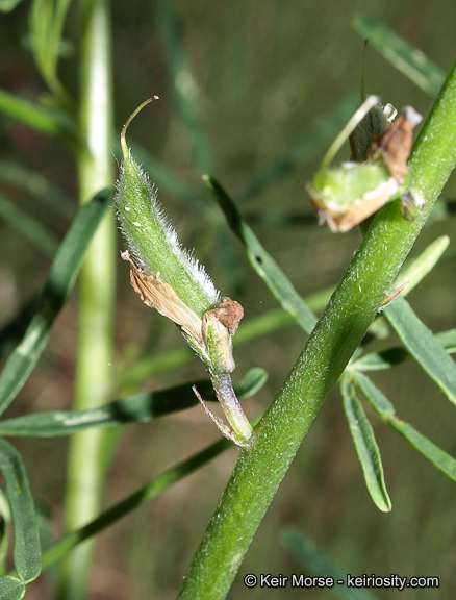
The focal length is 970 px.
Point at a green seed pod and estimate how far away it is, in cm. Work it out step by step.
Pixel: (178, 286)
Edges: (122, 130), (250, 440)
Size in the image = √((250 − 122)² + (440 − 130)²) = 335 px
Real size ≈ 1.9 cm
Depth = focal length × real size / size in the image = 970 × 1.9 / 335 = 5.5 cm
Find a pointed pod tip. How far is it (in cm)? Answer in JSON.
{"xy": [128, 123], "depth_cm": 5.5}
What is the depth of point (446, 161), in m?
0.052
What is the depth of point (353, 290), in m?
0.053
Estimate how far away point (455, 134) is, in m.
0.051
